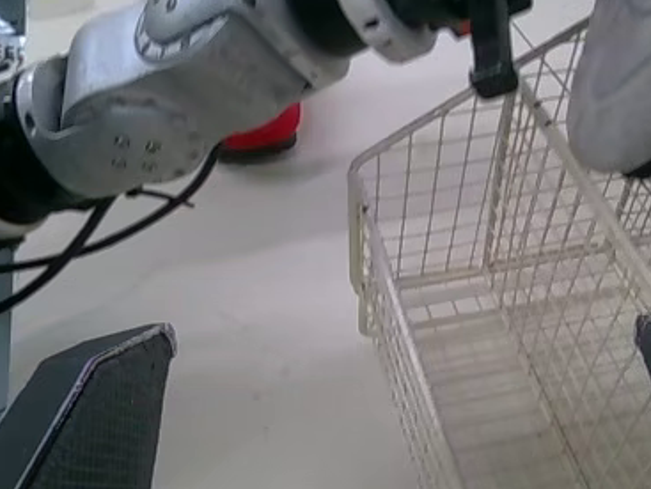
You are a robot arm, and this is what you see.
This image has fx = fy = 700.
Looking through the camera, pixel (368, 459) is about 12 inches away.
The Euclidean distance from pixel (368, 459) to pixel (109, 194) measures 6 inches.
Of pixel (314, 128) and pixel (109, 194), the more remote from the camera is pixel (314, 128).
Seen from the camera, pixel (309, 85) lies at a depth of 10 inches.
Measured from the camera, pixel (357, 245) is 12 inches away.
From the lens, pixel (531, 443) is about 12 inches away.
